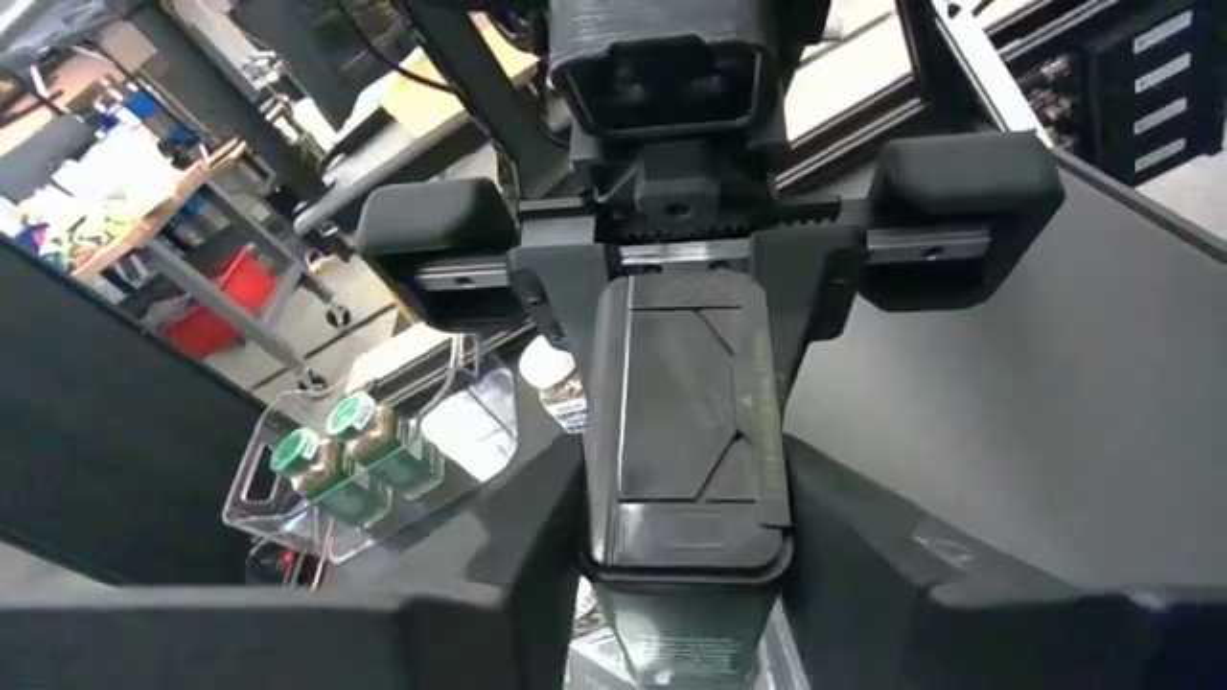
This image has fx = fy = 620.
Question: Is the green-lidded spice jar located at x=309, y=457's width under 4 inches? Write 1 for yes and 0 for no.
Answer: 1

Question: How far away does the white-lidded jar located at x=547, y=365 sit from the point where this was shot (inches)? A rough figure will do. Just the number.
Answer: 17

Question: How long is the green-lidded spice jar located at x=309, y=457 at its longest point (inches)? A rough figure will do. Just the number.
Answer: 4

